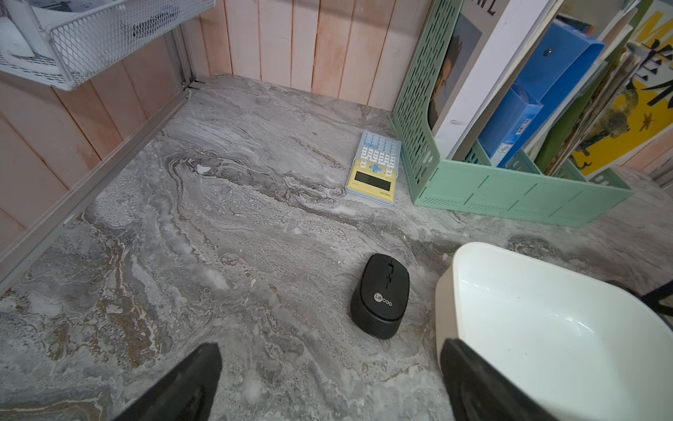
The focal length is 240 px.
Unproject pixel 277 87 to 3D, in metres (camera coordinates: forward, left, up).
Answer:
(0.540, 0.121, 0.274)

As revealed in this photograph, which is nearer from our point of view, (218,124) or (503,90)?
(503,90)

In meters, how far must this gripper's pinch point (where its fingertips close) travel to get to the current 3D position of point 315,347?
0.17

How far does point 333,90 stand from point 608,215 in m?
0.59

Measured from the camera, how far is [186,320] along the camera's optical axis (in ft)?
0.78

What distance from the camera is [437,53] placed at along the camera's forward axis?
368 millimetres

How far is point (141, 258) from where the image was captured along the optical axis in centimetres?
26.6

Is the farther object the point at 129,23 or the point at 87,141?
the point at 87,141

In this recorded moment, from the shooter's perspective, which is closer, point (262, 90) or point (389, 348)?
point (389, 348)

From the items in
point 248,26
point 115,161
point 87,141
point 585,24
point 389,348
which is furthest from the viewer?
point 248,26

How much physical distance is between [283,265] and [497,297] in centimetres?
27.6

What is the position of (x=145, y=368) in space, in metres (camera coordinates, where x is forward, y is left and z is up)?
(0.210, 0.165, -0.127)

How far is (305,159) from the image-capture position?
410 mm

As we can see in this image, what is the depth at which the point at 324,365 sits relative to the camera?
23.3 centimetres

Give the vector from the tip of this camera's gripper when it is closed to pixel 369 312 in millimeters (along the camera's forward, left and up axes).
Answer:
(147, -40, -43)

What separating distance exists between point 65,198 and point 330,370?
0.43 m

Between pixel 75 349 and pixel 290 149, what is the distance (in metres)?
0.34

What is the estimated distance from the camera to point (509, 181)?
1.122 ft

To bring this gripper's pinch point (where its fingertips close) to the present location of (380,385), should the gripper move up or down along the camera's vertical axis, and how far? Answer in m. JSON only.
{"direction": "down", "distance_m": 0.104}

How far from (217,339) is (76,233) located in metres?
0.21

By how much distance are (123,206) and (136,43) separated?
0.19m

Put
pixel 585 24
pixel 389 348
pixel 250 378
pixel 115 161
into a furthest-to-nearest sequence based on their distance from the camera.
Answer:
pixel 115 161
pixel 585 24
pixel 389 348
pixel 250 378

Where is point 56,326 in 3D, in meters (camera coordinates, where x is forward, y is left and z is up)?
(0.217, 0.253, -0.096)

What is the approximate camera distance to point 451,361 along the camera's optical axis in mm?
85

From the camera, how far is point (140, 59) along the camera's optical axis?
0.42 metres

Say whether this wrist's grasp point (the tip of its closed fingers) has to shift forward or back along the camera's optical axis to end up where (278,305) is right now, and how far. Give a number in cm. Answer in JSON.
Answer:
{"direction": "forward", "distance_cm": 16.3}

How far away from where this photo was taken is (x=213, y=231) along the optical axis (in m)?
0.30
